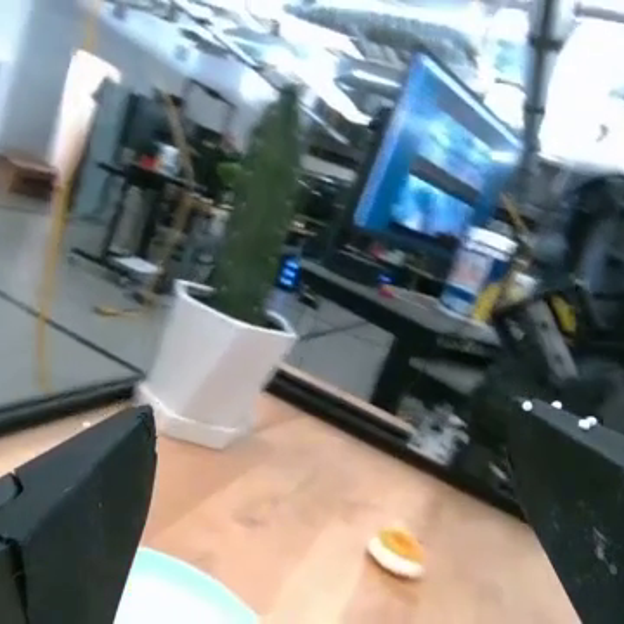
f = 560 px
Operator: Ignoring left-right and up-down, how far ahead of the fingers along the approach axis is the light blue plate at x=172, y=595, in cm? Number only.
Robot: 17.1
Operator: How big is the sideways gap from the hand to the light blue plate, and which way, in cm? Number only. Positive means right.
Robot: -7.5
